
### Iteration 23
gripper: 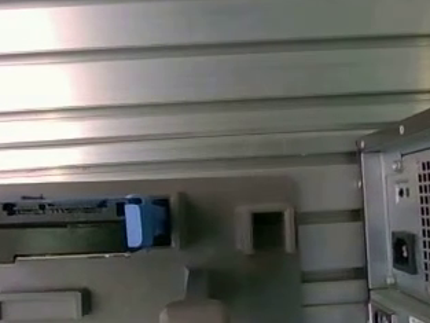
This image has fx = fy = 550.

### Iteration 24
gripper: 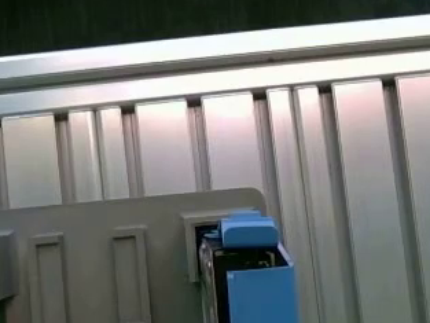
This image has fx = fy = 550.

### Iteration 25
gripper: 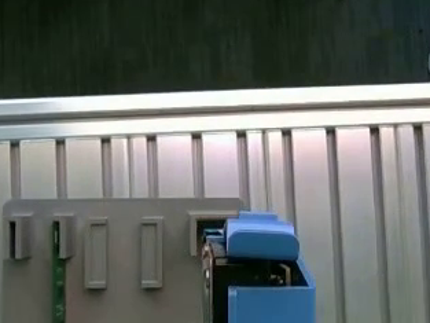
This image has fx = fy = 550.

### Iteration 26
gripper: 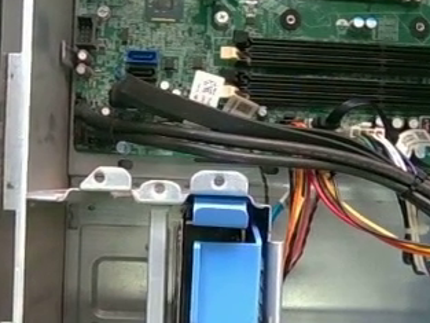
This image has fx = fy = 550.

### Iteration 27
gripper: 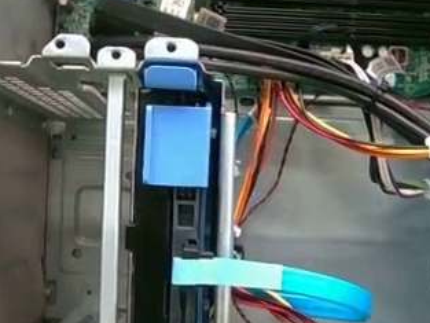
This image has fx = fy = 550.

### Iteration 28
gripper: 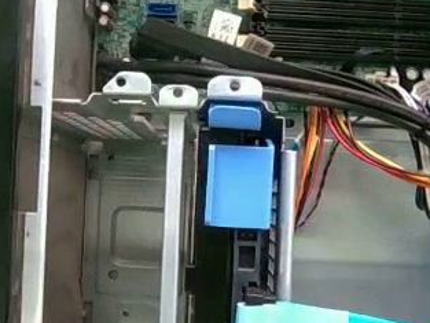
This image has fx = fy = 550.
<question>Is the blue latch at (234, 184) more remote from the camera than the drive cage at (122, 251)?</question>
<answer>no</answer>
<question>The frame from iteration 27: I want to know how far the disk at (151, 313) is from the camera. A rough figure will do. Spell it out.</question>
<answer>seven inches</answer>
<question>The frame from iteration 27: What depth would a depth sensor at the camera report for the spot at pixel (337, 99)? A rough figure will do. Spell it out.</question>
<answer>thirteen inches</answer>
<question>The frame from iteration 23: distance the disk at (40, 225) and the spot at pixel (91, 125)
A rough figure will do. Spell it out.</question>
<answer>seven inches</answer>
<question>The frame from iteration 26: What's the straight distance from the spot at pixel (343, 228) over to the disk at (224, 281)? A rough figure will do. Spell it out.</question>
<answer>seven inches</answer>
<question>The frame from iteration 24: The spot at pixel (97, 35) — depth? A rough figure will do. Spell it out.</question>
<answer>forty-five inches</answer>
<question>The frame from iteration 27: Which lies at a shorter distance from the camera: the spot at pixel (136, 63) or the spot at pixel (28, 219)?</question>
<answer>the spot at pixel (136, 63)</answer>
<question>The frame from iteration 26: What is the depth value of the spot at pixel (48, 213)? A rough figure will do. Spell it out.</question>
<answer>eleven inches</answer>
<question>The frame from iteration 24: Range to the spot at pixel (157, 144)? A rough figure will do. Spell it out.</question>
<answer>thirteen inches</answer>
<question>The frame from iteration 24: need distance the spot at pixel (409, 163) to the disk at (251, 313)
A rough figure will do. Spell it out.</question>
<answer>eight inches</answer>
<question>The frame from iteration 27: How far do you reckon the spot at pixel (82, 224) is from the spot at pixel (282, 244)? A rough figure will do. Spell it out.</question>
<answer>five inches</answer>
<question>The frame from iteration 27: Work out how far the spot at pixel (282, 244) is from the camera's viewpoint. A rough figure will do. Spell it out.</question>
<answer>thirteen inches</answer>
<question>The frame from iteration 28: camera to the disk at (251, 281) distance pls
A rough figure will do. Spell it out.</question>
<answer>seven inches</answer>
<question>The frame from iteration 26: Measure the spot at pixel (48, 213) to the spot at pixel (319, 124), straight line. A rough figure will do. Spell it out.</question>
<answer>six inches</answer>
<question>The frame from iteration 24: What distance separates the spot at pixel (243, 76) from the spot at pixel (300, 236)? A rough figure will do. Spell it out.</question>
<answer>four inches</answer>
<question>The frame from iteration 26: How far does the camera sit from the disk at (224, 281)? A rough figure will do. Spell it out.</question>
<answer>six inches</answer>
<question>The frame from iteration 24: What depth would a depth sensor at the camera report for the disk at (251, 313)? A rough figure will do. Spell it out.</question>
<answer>six inches</answer>
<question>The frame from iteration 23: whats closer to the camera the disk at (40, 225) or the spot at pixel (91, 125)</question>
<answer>the disk at (40, 225)</answer>
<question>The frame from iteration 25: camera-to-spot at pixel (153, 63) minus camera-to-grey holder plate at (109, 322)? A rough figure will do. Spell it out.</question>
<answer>thirty-four inches</answer>
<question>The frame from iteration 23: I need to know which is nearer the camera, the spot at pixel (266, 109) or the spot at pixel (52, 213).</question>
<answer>the spot at pixel (52, 213)</answer>
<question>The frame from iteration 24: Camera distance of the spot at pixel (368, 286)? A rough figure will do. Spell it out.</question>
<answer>thirteen inches</answer>
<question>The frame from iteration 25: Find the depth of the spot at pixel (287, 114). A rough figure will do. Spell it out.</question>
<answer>nineteen inches</answer>
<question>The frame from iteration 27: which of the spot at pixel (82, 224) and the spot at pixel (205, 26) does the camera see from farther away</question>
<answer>the spot at pixel (82, 224)</answer>
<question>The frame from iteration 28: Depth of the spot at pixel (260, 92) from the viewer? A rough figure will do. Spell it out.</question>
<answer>seven inches</answer>
